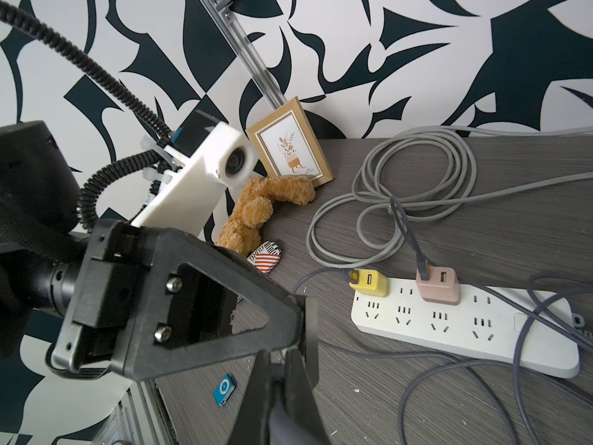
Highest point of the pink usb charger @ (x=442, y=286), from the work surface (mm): 75
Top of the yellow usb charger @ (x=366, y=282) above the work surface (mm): 91
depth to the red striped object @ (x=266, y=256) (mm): 571
